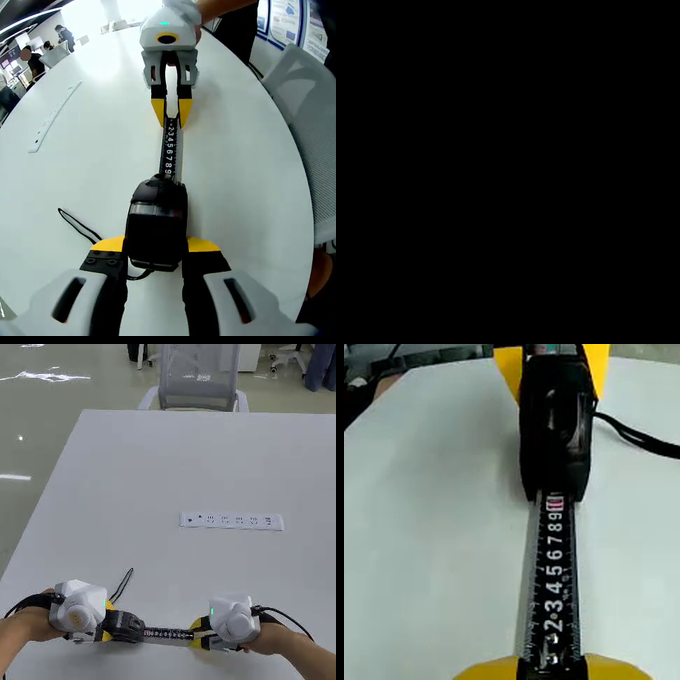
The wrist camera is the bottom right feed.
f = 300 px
Q: What is the distance between the camera and the blade @ (x=553, y=569) in cm? Number only.
A: 14.7
Q: Checking: how far is pixel (x=381, y=430) from my camera right now in cm? Number only.
A: 31.5
Q: Please tell me whether pixel (x=615, y=424) or pixel (x=491, y=647) is farther from the camera.
A: pixel (x=615, y=424)
